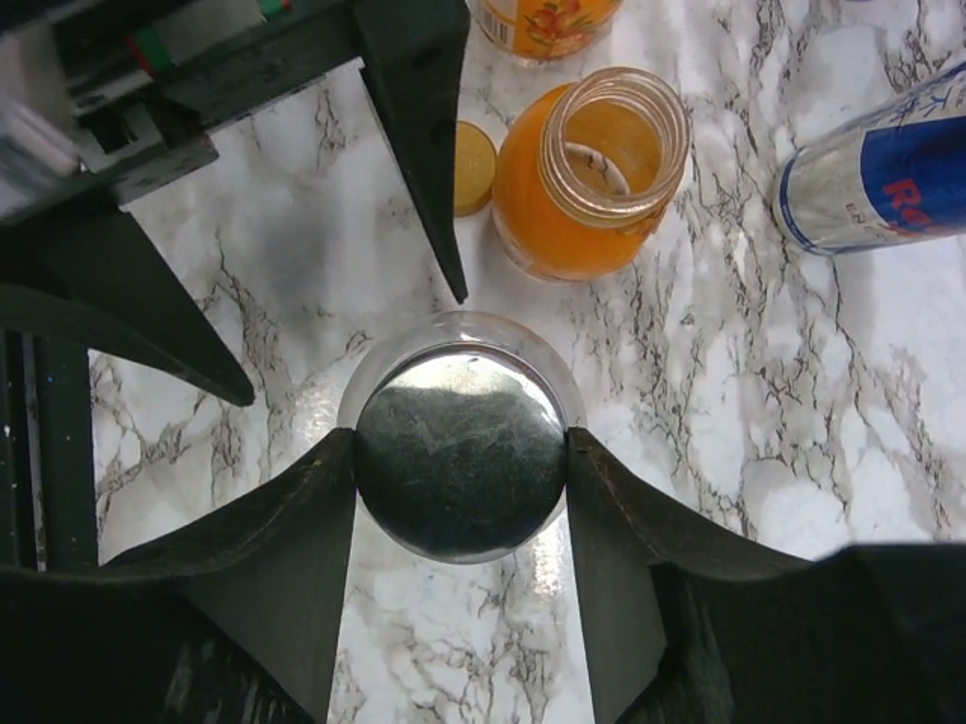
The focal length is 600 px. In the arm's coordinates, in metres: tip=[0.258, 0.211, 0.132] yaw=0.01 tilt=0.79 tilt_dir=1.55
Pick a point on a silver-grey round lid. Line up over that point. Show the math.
Silver-grey round lid: pixel (461, 436)
Where the gripper would land: (462, 443)
Offset right in the image ≈ 0.000 m
Offset up in the image ≈ 0.003 m
Image right, in the arm's axes = (cos(yaw), sin(yaw)) = (cos(0.01), sin(0.01)) = (1.000, 0.010)
Image up, in the arm's axes = (-sin(yaw), cos(yaw)) = (-0.010, 1.000)
Move = offset right × image right + offset up × image up = 0.000 × (1.000, 0.010) + 0.003 × (-0.010, 1.000) = (0.000, 0.003) m
Target = tip + move = (0.258, 0.211) + (0.000, 0.003) = (0.258, 0.214) m
Length of the move = √(0.000² + 0.003²) = 0.003 m
Already lined up (within 0.02 m)? 0.003 < 0.02, so yes
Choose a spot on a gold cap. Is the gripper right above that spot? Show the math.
Gold cap: pixel (474, 172)
Where the gripper would land: (462, 443)
Offset right in the image ≈ 0.005 m
Offset up in the image ≈ 0.093 m
Image right, in the arm's axes = (cos(yaw), sin(yaw)) = (cos(0.01), sin(0.01)) = (1.000, 0.010)
Image up, in the arm's axes = (-sin(yaw), cos(yaw)) = (-0.010, 1.000)
Move = offset right × image right + offset up × image up = 0.005 × (1.000, 0.010) + 0.093 × (-0.010, 1.000) = (0.004, 0.093) m
Target = tip + move = (0.258, 0.211) + (0.004, 0.093) = (0.262, 0.304) m
Length of the move = √(0.004² + 0.093²) = 0.093 m
Lined up (within 0.02 m)? 0.093 ≥ 0.02, so no
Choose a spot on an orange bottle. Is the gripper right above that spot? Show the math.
Orange bottle: pixel (532, 29)
Where the gripper would land: (462, 443)
Offset right in the image ≈ 0.028 m
Offset up in the image ≈ 0.144 m
Image right, in the arm's axes = (cos(yaw), sin(yaw)) = (cos(0.01), sin(0.01)) = (1.000, 0.010)
Image up, in the arm's axes = (-sin(yaw), cos(yaw)) = (-0.010, 1.000)
Move = offset right × image right + offset up × image up = 0.028 × (1.000, 0.010) + 0.144 × (-0.010, 1.000) = (0.027, 0.144) m
Target = tip + move = (0.258, 0.211) + (0.027, 0.144) = (0.285, 0.355) m
Length of the move = √(0.027² + 0.144²) = 0.147 m
Lined up (within 0.02 m)? 0.147 ≥ 0.02, so no
